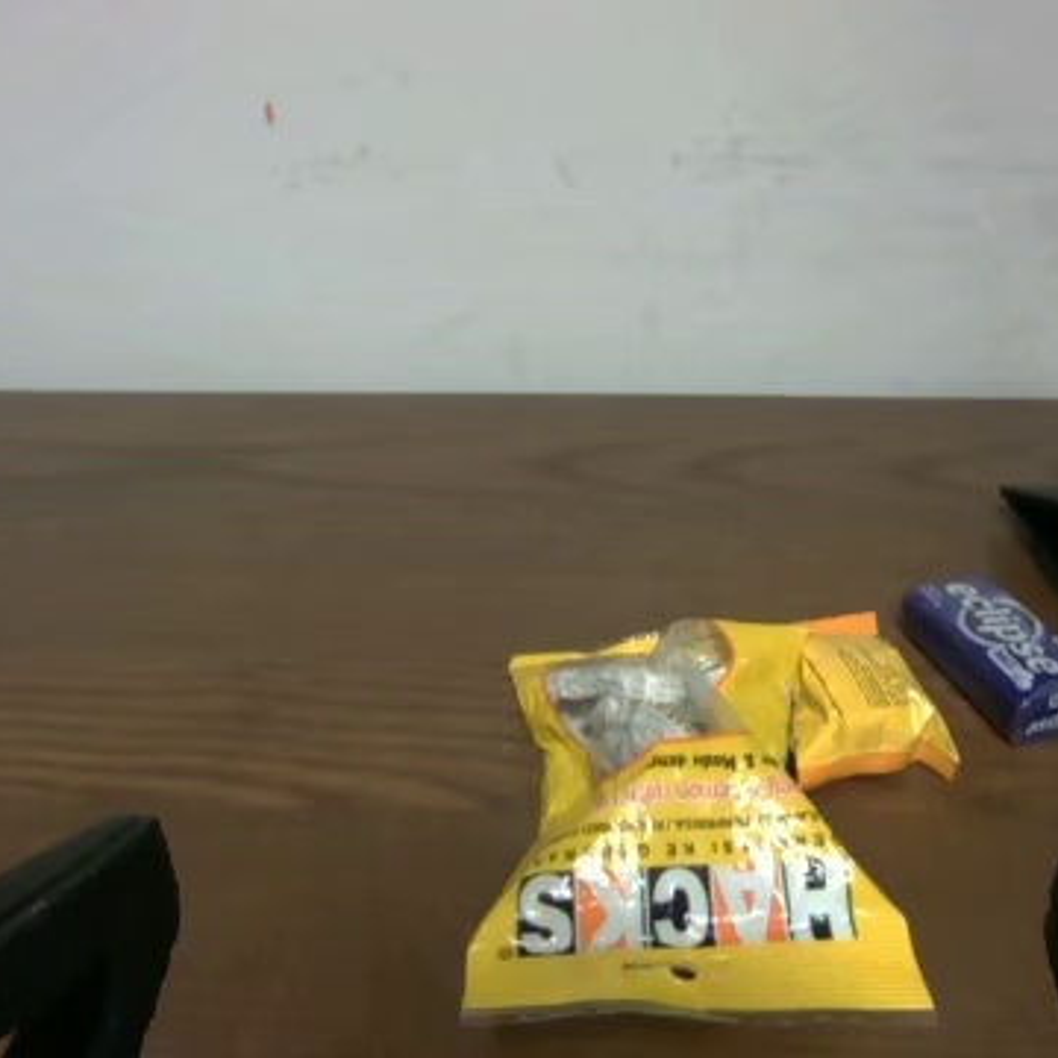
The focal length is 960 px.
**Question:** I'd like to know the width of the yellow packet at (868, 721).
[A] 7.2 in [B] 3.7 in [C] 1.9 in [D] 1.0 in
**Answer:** C

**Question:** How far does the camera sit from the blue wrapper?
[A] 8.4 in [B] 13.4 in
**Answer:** B

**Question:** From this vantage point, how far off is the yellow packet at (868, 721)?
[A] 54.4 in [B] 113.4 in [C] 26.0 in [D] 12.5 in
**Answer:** D

